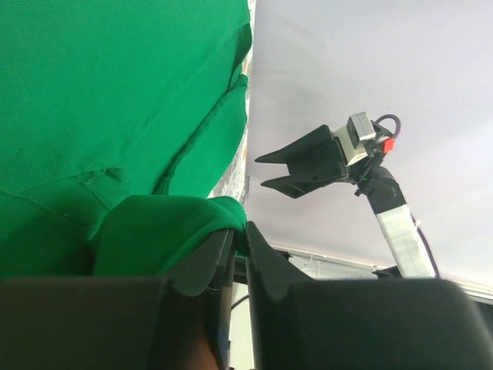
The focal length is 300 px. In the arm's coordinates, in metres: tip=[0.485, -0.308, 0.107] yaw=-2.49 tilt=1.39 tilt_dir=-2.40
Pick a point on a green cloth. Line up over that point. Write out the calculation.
Green cloth: at (122, 103)
Spot straight below the gripper: (98, 203)
Error right in the picture ≈ 0.056 m
Error up in the picture ≈ 0.027 m
Picture right, in the arm's axes = (cos(yaw), sin(yaw)) = (cos(-2.49), sin(-2.49)) = (-0.795, -0.606)
Picture up, in the arm's axes = (-sin(yaw), cos(yaw)) = (0.606, -0.795)
Move = error right × picture right + error up × picture up = 0.056 × (-0.795, -0.606) + 0.027 × (0.606, -0.795) = (-0.028, -0.055) m
Target = tip + move = (0.485, -0.308) + (-0.028, -0.055) = (0.457, -0.363) m
Length of the move = √((-0.028)² + (-0.055)²) = 0.062 m
Already lined up (within 0.02 m)? 0.062 ≥ 0.02, so no
